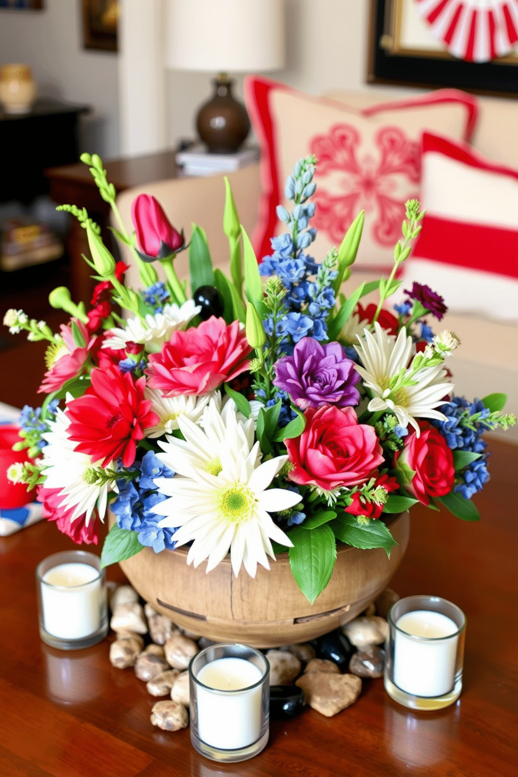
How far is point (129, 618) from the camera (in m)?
0.958
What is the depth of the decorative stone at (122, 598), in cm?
99.5
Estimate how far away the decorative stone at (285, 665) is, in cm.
89.4
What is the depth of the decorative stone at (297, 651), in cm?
93.0
